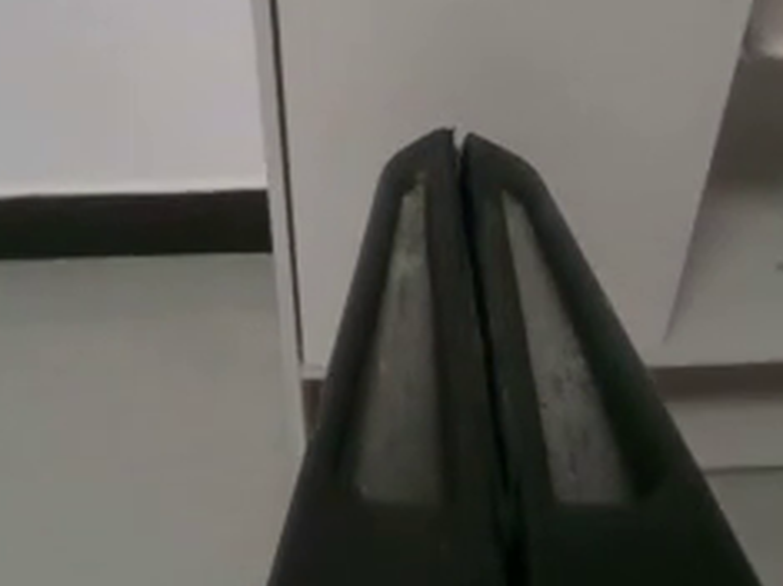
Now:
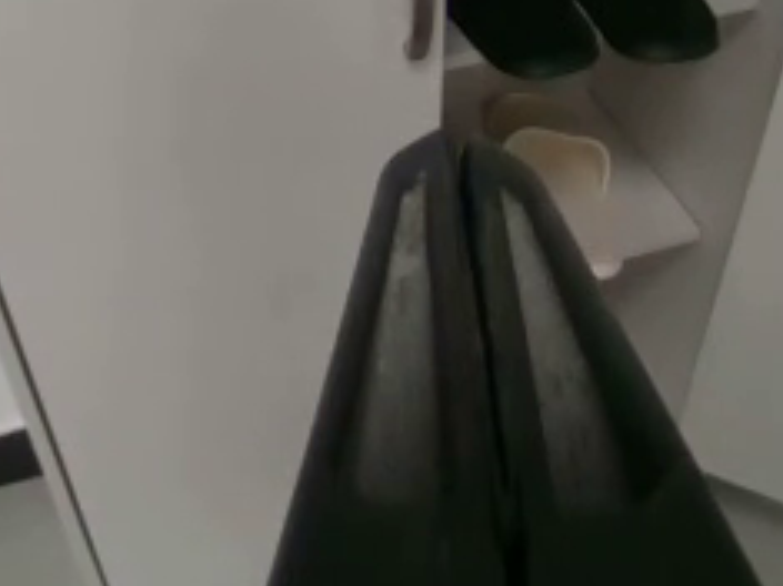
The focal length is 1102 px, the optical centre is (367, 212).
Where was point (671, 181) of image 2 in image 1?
out of view
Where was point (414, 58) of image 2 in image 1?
out of view
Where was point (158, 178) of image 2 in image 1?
out of view
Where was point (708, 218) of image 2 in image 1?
out of view
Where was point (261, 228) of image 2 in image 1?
out of view
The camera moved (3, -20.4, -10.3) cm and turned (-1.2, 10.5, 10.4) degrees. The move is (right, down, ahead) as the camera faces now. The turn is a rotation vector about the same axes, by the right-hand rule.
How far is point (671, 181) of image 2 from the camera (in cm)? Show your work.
Match in image 1: out of view, so can't triangulate
Depth by eye ≈ 86.4 cm
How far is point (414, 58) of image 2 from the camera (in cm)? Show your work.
Match in image 1: out of view, so can't triangulate
Depth by eye ≈ 54.1 cm
